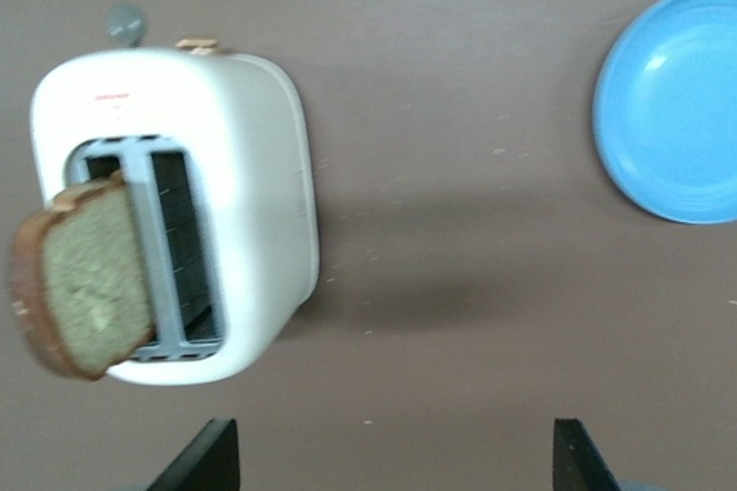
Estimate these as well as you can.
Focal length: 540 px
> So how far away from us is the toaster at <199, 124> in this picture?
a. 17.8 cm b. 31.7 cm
b.
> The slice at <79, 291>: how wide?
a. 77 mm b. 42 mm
a.
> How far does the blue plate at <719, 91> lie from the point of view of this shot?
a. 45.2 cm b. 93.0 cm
a.
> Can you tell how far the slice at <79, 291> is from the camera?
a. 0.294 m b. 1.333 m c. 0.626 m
a.
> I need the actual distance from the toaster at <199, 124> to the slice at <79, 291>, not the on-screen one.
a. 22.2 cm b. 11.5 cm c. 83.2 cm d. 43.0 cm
b.
